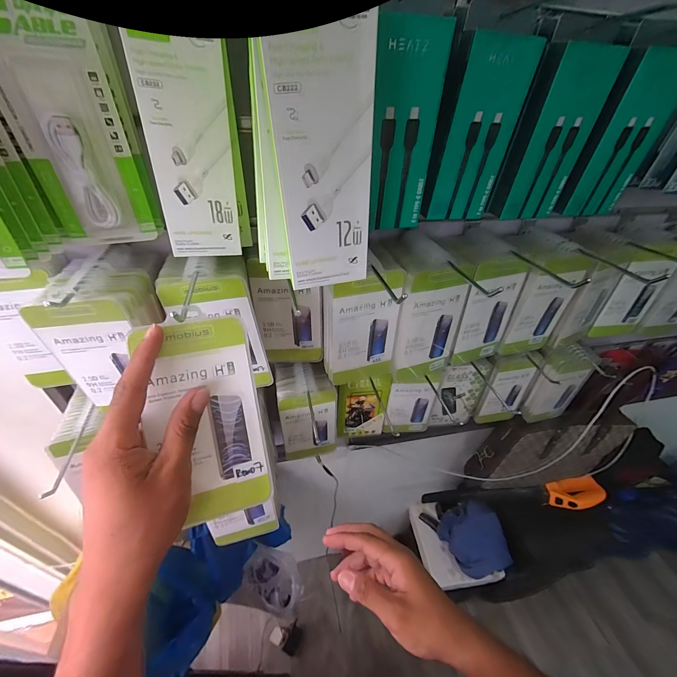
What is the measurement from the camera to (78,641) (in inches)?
7.82

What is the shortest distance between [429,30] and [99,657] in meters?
0.479

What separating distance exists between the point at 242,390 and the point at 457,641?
1.035 feet

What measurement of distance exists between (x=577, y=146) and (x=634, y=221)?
0.923 feet

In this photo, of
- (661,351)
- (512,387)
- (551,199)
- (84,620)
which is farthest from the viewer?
(661,351)

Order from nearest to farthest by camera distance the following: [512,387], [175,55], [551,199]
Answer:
1. [175,55]
2. [551,199]
3. [512,387]

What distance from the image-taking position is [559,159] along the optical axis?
34.8 cm

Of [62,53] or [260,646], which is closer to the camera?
[62,53]

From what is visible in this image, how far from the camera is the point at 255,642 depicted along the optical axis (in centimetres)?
107.2

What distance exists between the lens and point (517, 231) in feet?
1.547

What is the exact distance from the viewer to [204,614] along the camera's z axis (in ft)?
1.879

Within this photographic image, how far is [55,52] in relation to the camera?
23.8 centimetres

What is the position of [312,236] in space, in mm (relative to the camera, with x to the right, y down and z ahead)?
(-20, -79, 246)

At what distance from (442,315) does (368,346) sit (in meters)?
0.104

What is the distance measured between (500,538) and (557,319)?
803mm

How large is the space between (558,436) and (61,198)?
977mm

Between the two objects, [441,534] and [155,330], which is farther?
[441,534]

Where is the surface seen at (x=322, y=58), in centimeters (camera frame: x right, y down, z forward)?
(-0.9, -15.9, 18.0)

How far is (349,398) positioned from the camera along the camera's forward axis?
0.552 meters

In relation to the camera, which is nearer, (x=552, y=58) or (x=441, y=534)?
(x=552, y=58)

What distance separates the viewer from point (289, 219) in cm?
23.2

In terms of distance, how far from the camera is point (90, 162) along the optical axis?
0.283m

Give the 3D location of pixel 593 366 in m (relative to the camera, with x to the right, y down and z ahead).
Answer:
(0.448, 0.049, 0.559)
